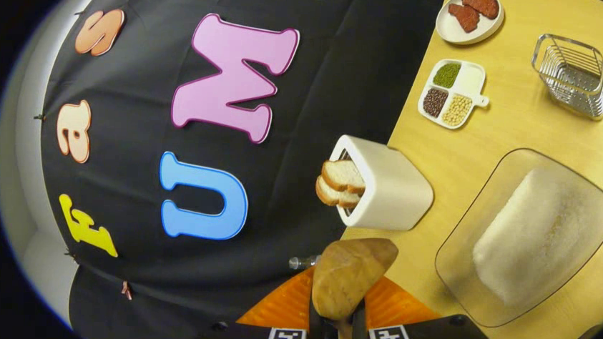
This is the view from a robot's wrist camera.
### So is the spot at x=268, y=38 further from the camera than 9 inches, would you say?
A: No
B: Yes
B

### how far between the spot at x=144, y=182 and the spot at x=268, y=38
A: 24.9 inches
B: 40.9 inches
A

### Say which is nearer to the lens: the spot at x=325, y=222 or the spot at x=218, y=143.
A: the spot at x=218, y=143
B: the spot at x=325, y=222
A

